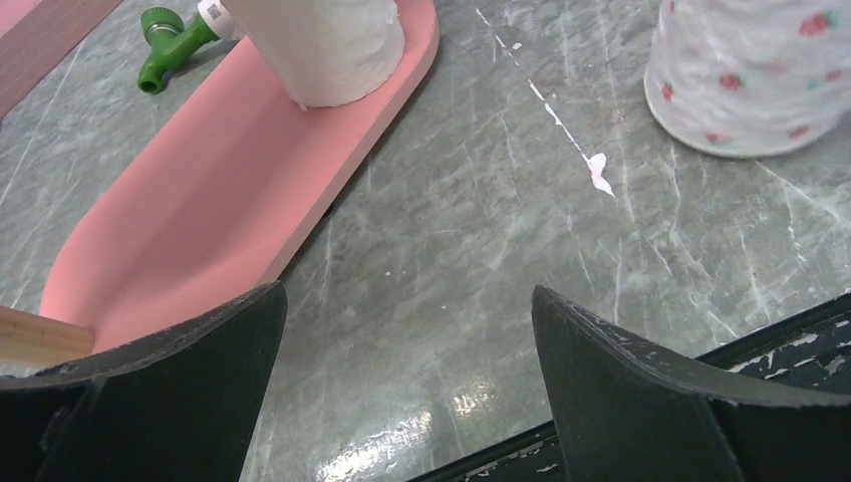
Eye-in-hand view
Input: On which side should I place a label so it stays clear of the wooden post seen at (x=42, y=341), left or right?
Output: right
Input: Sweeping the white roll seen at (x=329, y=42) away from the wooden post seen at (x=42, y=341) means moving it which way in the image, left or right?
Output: right
